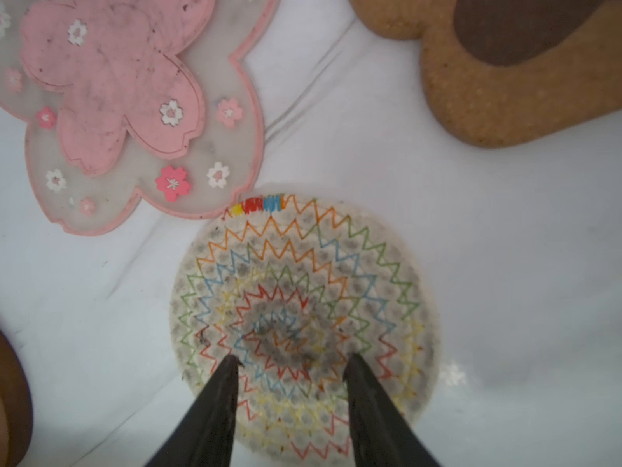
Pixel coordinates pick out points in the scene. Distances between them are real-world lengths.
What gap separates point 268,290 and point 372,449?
53 millimetres

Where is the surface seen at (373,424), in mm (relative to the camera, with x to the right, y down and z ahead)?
(15, 45, 71)

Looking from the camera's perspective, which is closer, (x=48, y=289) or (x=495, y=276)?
(x=495, y=276)

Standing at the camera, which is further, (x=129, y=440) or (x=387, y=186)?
(x=129, y=440)

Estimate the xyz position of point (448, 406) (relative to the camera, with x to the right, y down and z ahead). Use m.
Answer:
(0.049, 0.059, 0.103)

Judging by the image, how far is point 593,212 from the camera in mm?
87

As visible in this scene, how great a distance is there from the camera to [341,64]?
0.090 m

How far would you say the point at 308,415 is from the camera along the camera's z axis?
0.103 meters

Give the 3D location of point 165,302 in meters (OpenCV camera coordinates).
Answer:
(-0.067, 0.030, 0.115)

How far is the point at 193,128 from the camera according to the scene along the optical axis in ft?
0.328

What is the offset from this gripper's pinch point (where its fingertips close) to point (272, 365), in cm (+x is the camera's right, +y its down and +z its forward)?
(-0.6, 0.1, 0.6)

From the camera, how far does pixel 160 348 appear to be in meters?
0.119

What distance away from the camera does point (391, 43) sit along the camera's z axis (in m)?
0.087

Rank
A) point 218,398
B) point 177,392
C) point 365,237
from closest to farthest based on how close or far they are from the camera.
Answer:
point 218,398 < point 365,237 < point 177,392

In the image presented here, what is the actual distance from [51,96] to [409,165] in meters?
0.159

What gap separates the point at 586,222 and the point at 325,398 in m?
0.100

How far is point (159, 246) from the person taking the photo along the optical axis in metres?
0.111

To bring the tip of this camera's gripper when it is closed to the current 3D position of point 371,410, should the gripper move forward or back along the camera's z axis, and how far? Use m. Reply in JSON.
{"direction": "back", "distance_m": 0.024}

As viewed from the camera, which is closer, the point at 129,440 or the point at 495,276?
the point at 495,276

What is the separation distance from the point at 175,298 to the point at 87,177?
6.7 centimetres

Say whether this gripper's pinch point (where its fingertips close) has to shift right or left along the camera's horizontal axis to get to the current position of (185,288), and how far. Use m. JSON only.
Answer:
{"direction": "left", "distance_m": 0.044}

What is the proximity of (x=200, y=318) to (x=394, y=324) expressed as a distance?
0.075 meters

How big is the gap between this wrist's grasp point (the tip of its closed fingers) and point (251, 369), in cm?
1.7

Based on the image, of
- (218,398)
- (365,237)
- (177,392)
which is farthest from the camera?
(177,392)

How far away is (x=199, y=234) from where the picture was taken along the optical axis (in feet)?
0.351

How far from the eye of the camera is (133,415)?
12.8 centimetres

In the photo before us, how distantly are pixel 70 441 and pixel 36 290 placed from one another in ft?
0.268
